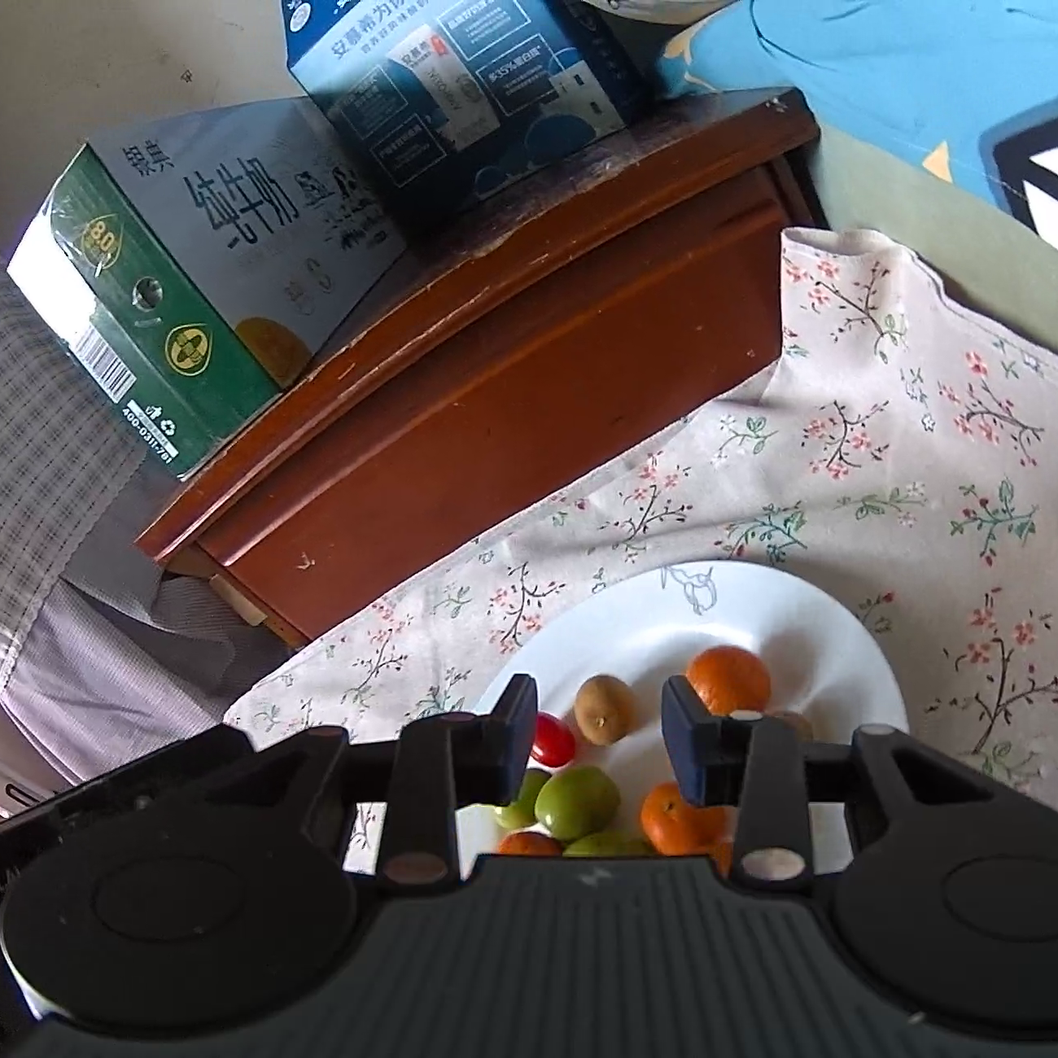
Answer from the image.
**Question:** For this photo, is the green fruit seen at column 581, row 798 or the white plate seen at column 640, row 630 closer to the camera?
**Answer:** Of the white plate seen at column 640, row 630 and the green fruit seen at column 581, row 798, the one nearer the lens is the green fruit.

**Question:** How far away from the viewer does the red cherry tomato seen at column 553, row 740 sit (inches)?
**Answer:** The red cherry tomato seen at column 553, row 740 appears at a camera distance of 10 inches.

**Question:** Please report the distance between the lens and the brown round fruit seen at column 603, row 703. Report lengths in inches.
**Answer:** Along the camera's viewing axis, the brown round fruit seen at column 603, row 703 is 9 inches out.

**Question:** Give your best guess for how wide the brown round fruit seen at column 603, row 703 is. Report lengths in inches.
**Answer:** To fit around the brown round fruit seen at column 603, row 703, the fingers should spread 1 inch.

